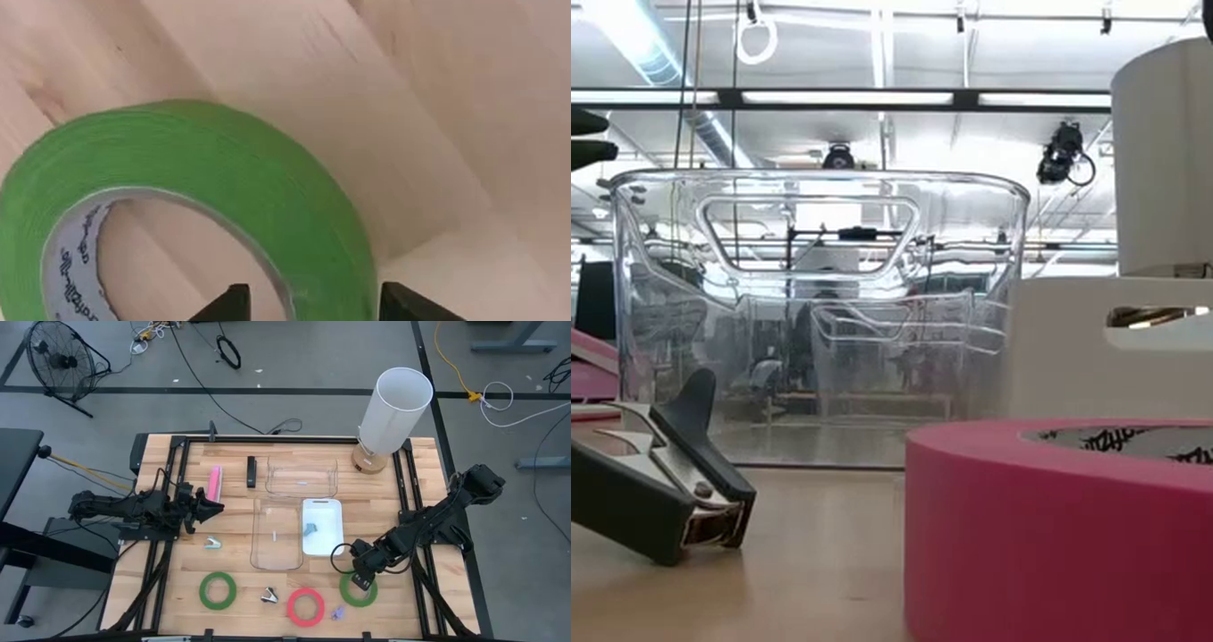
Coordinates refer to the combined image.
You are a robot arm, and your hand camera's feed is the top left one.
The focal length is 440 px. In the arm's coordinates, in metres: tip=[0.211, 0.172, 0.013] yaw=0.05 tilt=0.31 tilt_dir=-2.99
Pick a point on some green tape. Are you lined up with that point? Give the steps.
Green tape: pixel (187, 251)
Spot straight below the gripper: (319, 300)
Offset right in the picture ≈ -0.050 m
Offset up in the picture ≈ -0.004 m
Picture right, in the arm's axes = (cos(yaw), sin(yaw)) = (cos(0.05), sin(0.05)) = (0.999, 0.050)
Picture up, in the arm's axes = (-sin(yaw), cos(yaw)) = (-0.050, 0.999)
Move = offset right × picture right + offset up × picture up = -0.050 × (0.999, 0.050) + (-0.004) × (-0.050, 0.999) = (-0.050, -0.006) m
Target = tip + move = (0.211, 0.172) + (-0.050, -0.006) = (0.161, 0.166) m
Length of the move = √((-0.050)² + (-0.006)²) = 0.050 m
Lined up (within 0.02 m)? 0.050 ≥ 0.02, so no
